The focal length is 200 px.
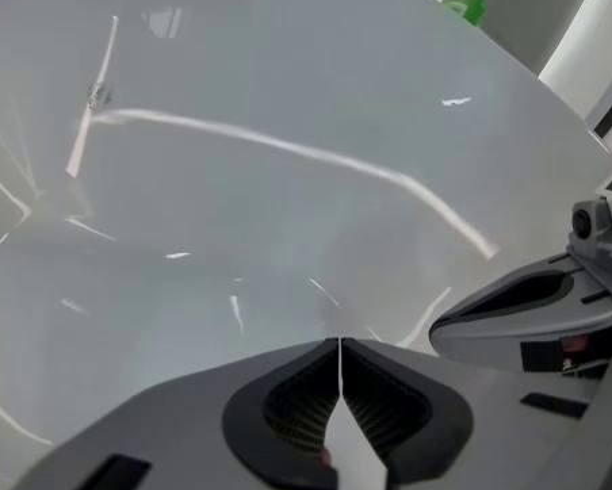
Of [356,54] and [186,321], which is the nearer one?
[356,54]

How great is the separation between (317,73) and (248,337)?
320mm

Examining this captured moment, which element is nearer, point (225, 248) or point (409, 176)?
point (409, 176)

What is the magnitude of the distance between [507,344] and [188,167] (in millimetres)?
312

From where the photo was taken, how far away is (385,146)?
0.693 ft

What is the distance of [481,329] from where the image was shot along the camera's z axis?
75mm

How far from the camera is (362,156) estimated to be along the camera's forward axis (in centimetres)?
22.5

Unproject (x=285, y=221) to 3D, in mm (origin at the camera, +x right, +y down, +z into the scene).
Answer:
(-28, -31, 271)

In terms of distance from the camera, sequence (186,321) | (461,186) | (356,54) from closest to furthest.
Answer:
(356,54) < (461,186) < (186,321)

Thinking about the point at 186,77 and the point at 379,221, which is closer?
the point at 186,77

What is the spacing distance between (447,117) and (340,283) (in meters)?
0.260

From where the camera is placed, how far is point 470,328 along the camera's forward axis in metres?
0.082

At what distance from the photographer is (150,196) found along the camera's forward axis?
228 millimetres

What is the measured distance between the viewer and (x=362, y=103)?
0.185 metres

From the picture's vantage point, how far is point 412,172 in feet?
0.713

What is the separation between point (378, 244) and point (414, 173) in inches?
4.17

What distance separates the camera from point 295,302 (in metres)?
0.291

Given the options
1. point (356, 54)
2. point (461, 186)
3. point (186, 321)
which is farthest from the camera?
point (186, 321)

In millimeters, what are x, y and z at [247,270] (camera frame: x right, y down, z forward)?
(-83, 35, 285)

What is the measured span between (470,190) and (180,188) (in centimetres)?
34.9

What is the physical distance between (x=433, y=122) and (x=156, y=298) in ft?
1.316

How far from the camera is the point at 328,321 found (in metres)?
0.290

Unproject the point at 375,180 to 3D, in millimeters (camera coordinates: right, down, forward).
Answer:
(86, -81, 237)
